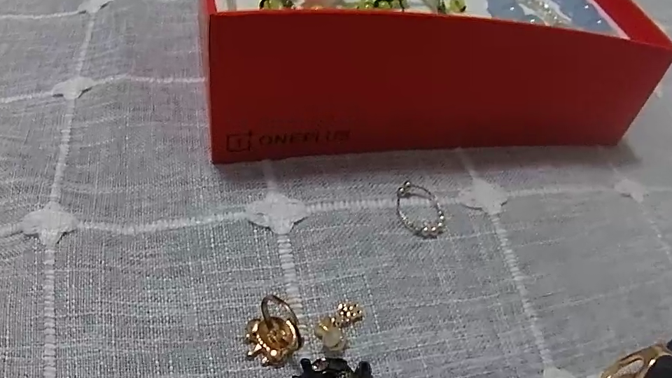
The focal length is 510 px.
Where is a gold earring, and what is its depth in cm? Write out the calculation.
Position in the image: (331, 329)
Endpoints: (323, 349), (350, 302)
Span in the image = sqrt((350 - 323)**2 + (349 - 302)**2) = 54 px
True span ~ 1.5 cm
Depth = focal length * true span / span in the image = 510 * 1.5 / 54 = 14.2 cm
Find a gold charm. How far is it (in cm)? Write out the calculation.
Position in the image: (273, 338)
Endpoints: (251, 320), (299, 348)
Span in the image = sqrt((299 - 251)**2 + (348 - 320)**2) = 56 px
True span ~ 1.5 cm
Depth = focal length * true span / span in the image = 510 * 1.5 / 56 = 13.7 cm
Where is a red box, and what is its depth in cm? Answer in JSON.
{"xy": [320, 79], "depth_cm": 14.4}
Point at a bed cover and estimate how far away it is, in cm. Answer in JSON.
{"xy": [20, 271], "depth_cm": 13.3}
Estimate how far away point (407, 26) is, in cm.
13.5
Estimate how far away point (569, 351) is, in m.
0.15
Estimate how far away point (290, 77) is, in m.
0.14
